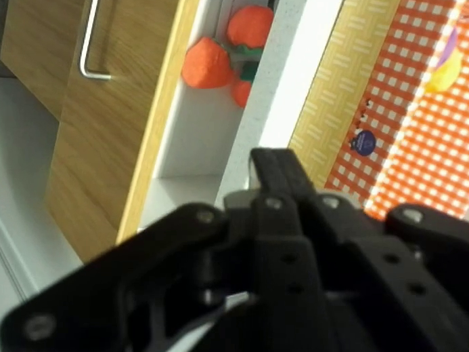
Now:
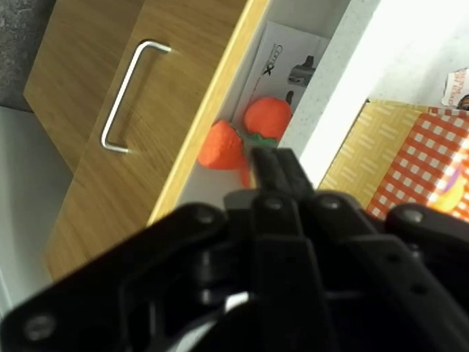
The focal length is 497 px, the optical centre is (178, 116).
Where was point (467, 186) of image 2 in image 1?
[464, 60]
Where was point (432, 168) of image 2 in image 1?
[429, 31]
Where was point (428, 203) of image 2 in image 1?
[429, 67]
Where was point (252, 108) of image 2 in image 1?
[233, 19]
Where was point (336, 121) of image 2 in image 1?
[321, 7]
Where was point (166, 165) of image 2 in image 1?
[152, 80]
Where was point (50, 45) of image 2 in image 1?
[18, 2]
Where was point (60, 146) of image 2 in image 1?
[46, 102]
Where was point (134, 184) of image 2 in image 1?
[122, 109]
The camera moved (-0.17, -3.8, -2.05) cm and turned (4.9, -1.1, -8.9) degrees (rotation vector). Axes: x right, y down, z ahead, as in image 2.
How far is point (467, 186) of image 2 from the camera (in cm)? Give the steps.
Same point in image 1: (464, 60)
Lens distortion: small
With the camera's turn undone = (464, 60) rotated by (-4.9, 1.1, 8.9) degrees = (478, 148)
Parallax in y = 148 - 186 = -38 px
Pixels from centre = 148 - 116 = 32 px
Depth = (focal length * move down - pixels from centre * move ahead) / parallax = (497 * (-3.8) - 32 * (-2.05)) / (-38) = (-1888.6 - (-65.6)) / (-38) = -1823 / (-38) = 48.0 cm
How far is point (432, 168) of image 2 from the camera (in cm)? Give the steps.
Same point in image 1: (429, 31)
Lens distortion: small
With the camera's turn undone = (429, 31) rotated by (-4.9, 1.1, 8.9) degrees = (446, 114)
Parallax in y = 114 - 168 = -54 px
Pixels from centre = 114 - 116 = -2 px
Depth = (focal length * move down - pixels from centre * move ahead) / parallax = (497 * (-3.8) - (-2) * (-2.05)) / (-54) = (-1888.6 - 4.1) / (-54) = -1892.7 / (-54) = 35.1 cm
